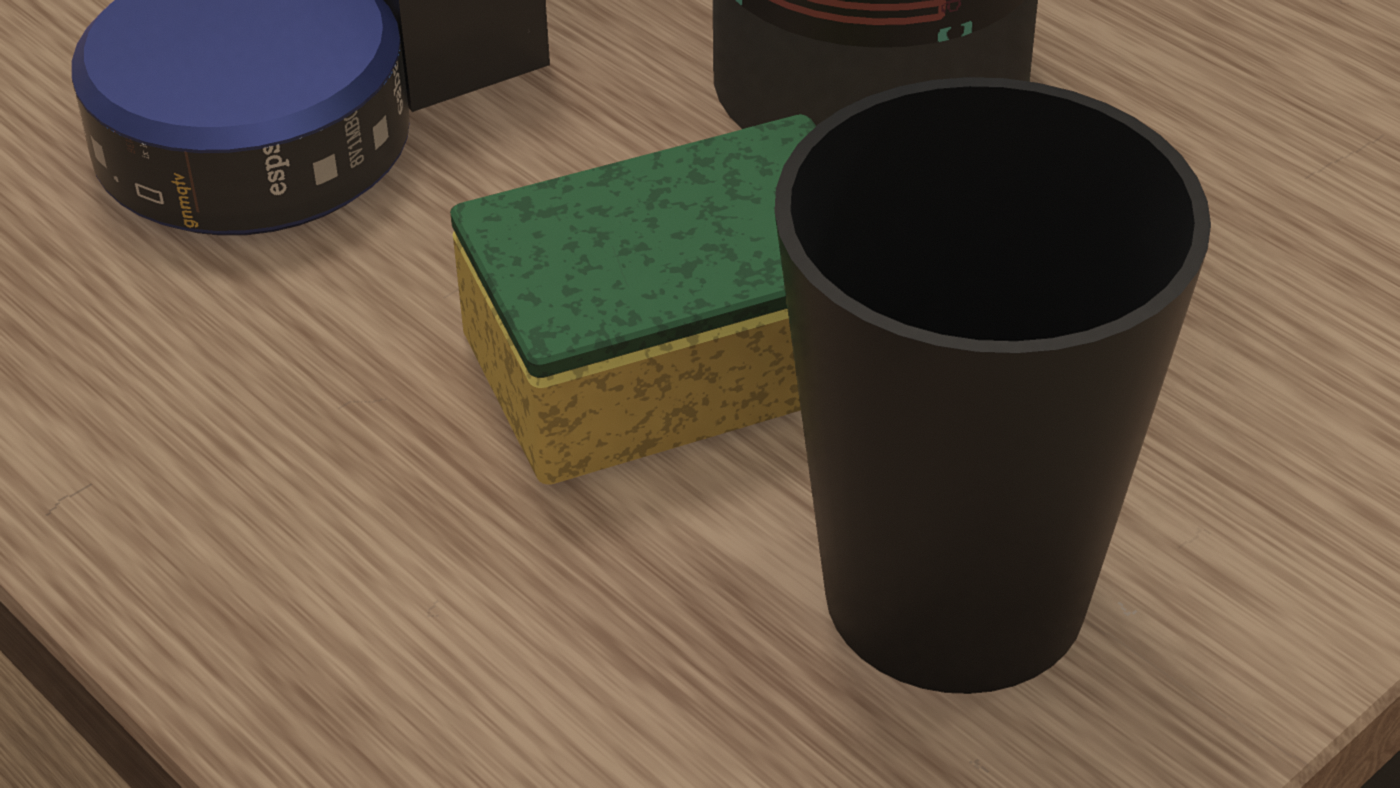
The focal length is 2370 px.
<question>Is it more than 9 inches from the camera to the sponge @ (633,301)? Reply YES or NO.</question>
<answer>YES</answer>
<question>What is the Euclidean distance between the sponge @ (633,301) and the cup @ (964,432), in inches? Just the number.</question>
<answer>4.7</answer>
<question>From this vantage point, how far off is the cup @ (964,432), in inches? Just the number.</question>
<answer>17.1</answer>
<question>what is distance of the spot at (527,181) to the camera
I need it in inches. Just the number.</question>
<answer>24.7</answer>
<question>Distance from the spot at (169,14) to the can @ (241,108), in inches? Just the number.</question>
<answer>1.9</answer>
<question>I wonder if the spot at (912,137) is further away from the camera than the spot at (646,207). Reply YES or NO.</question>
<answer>NO</answer>
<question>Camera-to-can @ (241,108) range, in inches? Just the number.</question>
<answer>23.4</answer>
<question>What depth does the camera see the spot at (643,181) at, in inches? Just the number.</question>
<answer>22.1</answer>
